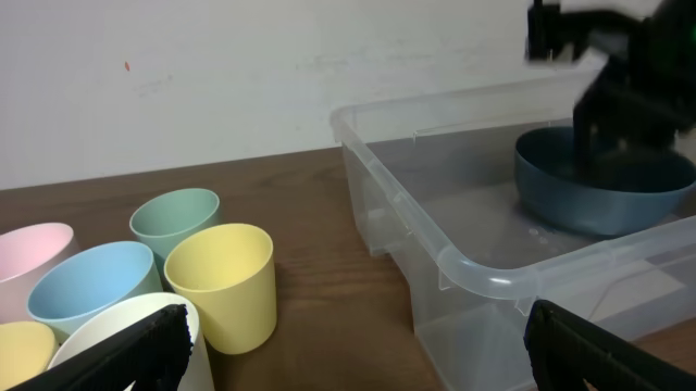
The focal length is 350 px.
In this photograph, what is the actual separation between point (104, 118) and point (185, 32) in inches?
7.40

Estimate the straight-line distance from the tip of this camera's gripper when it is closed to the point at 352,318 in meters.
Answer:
0.220

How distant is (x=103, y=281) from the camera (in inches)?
11.11

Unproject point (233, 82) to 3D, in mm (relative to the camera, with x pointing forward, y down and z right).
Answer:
(541, -176, -180)

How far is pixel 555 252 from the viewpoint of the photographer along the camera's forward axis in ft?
1.162

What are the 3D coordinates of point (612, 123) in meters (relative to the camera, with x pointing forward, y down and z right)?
(0.251, -0.053, 0.188)

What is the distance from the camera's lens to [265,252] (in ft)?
0.910

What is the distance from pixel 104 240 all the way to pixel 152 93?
0.776 feet

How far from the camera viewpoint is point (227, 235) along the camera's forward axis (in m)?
0.292

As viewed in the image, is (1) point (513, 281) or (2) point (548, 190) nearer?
(1) point (513, 281)

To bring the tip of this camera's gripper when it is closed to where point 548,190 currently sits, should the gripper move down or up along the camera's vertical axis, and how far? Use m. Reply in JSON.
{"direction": "up", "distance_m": 0.039}

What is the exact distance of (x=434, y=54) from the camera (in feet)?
1.855

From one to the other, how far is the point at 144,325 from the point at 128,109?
1.867ft

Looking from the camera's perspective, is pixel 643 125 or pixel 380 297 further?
pixel 380 297

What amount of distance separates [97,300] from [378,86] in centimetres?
46.9

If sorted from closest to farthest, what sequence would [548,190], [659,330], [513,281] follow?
[513,281]
[659,330]
[548,190]

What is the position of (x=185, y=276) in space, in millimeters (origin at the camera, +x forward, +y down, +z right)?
(270, 61, -127)

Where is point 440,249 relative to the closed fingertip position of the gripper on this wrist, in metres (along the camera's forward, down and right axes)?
(0.088, -0.006, 0.048)

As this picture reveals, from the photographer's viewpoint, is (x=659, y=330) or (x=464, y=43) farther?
(x=464, y=43)

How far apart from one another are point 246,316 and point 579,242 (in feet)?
1.089

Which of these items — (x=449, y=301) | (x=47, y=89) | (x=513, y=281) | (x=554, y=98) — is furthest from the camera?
(x=47, y=89)

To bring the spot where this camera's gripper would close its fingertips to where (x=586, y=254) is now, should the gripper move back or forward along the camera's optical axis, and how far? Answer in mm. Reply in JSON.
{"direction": "forward", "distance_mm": 69}

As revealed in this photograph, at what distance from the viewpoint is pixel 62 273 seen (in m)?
0.263

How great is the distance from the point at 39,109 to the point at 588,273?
0.695m

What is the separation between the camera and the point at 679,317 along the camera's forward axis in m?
0.271

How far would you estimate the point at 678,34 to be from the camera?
21.0 cm

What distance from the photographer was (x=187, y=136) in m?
0.571
